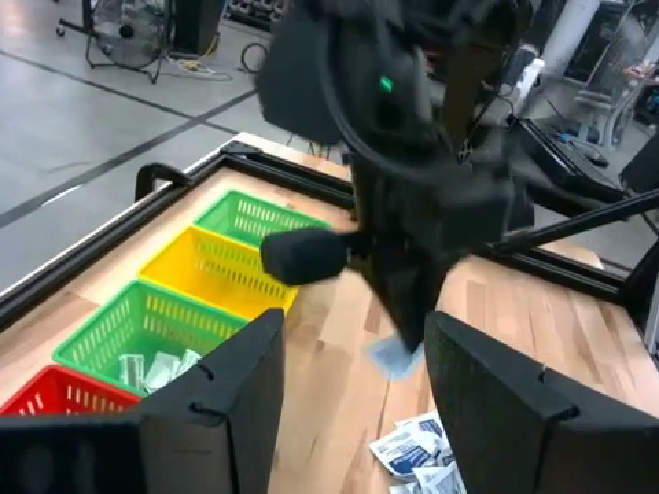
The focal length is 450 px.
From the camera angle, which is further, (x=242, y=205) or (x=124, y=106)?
(x=124, y=106)

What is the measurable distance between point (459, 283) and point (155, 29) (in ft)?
11.826

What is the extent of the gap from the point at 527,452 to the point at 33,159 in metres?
2.616

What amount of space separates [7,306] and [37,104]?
288.6 centimetres

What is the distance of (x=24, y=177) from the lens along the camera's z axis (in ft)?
6.617

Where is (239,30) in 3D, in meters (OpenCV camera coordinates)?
(-0.965, -2.313, 4.738)

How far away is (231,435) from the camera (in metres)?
0.062

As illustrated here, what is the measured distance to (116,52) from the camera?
3448 millimetres

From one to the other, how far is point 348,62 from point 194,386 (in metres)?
0.180

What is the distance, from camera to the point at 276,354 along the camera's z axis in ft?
0.288

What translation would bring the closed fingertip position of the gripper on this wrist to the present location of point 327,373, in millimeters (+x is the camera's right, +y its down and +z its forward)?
(-10, 115, 362)

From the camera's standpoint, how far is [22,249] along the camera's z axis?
5.346ft

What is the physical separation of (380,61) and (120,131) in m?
2.803

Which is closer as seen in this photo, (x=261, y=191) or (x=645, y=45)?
(x=261, y=191)

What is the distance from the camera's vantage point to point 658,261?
65.5cm

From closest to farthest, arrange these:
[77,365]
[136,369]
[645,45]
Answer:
[77,365], [136,369], [645,45]

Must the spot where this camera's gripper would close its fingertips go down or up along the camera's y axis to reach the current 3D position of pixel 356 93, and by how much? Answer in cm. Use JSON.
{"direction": "up", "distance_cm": 9.3}

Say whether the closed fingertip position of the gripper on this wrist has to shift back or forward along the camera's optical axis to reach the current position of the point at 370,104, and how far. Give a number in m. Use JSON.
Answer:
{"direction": "forward", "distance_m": 0.105}

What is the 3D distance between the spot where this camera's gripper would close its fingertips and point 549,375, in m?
0.047

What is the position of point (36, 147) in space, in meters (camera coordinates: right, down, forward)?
(-1.528, -0.519, 2.267)

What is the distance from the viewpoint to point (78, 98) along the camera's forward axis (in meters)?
2.914

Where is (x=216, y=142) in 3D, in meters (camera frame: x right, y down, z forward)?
(-0.712, -0.658, 2.778)

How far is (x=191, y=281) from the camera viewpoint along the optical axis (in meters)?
0.534

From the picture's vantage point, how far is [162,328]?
0.439 meters

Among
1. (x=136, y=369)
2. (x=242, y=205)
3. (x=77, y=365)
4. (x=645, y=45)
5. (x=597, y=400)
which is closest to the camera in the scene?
(x=597, y=400)

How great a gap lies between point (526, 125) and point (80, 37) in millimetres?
4049

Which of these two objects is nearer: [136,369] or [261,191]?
[136,369]
